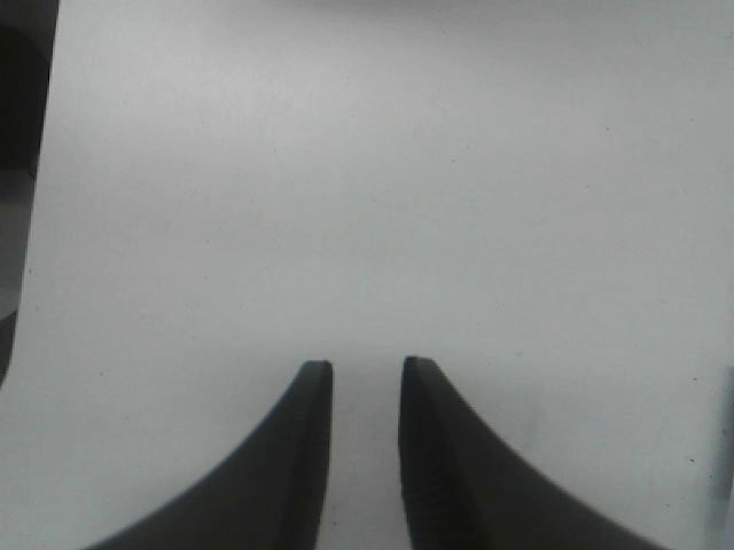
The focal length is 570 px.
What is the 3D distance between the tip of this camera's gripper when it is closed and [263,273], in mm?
138

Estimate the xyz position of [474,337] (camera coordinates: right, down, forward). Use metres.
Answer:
(0.048, 0.038, 0.259)

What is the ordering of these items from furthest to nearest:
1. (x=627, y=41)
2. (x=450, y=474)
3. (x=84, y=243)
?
1. (x=627, y=41)
2. (x=84, y=243)
3. (x=450, y=474)

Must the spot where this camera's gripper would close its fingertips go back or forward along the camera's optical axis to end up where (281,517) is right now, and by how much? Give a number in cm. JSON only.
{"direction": "back", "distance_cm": 5.5}

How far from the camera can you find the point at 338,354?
253mm

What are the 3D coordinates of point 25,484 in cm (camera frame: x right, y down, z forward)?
(-14.2, 9.6, 24.1)

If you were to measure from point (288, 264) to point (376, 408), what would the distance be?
0.075 m

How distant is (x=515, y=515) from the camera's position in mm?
66

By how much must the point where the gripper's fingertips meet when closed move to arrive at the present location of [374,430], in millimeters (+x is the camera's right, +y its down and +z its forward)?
(3, 48, 135)

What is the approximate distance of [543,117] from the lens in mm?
259

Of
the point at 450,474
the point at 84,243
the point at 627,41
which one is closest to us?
the point at 450,474

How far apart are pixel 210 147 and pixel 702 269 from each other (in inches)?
9.04

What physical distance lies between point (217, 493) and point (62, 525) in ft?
0.726

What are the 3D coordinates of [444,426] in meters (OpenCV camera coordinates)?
(0.012, 0.027, 0.089)

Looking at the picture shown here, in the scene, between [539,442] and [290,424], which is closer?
[290,424]

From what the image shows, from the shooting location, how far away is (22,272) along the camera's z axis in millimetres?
241

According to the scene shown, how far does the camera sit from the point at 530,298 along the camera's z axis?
0.261m

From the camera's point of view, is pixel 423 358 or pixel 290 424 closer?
pixel 290 424

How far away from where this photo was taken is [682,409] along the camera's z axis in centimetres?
27.0

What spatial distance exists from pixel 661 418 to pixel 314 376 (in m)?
0.224

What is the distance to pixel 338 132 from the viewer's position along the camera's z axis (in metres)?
0.250

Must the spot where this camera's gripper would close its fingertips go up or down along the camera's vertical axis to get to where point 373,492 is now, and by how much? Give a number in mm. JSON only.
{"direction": "down", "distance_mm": 75}

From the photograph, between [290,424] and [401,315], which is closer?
[290,424]

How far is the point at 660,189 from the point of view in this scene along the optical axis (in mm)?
265

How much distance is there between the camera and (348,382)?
9.98 inches

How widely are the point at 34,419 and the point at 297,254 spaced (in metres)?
0.128

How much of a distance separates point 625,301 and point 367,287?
11.9 cm
